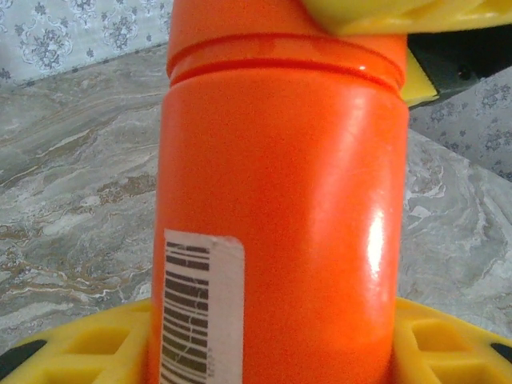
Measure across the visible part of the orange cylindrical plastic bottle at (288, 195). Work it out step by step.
True size ~ 4.9 cm
Opposite edges: (158, 188), (401, 202)
Apparent size = sqrt((401 - 158)**2 + (202 - 188)**2) = 243 px
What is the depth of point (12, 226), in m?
0.26
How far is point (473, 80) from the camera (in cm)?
10.2
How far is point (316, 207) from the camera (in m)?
0.05
